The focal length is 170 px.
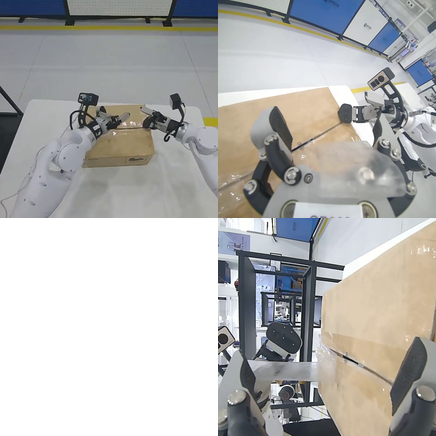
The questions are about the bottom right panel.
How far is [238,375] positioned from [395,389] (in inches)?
3.35

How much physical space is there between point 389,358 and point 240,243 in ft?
12.738

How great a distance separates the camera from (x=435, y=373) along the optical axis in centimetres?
7.7

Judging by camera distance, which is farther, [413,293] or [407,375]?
[413,293]

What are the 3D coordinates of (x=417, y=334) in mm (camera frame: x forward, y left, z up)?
(110, -60, -6)

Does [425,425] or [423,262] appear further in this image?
[423,262]

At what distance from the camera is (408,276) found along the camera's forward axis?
0.393 ft

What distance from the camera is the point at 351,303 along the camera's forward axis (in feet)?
0.732

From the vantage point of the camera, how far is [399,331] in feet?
0.415

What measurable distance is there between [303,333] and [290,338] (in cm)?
86.6

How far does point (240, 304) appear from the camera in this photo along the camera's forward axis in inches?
31.03

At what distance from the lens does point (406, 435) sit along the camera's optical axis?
6.3 cm

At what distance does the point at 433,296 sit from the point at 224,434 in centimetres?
13.4

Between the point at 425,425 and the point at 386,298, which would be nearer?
the point at 425,425

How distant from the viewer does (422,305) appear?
10.9cm

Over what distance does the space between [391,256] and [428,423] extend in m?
0.124

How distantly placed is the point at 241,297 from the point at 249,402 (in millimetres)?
810

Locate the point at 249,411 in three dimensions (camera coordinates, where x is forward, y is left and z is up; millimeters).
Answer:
(75, 34, -38)

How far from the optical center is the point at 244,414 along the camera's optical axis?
7.2 centimetres

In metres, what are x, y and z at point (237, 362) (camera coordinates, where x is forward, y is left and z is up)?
(0.102, 0.054, -0.022)

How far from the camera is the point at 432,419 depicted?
67 mm
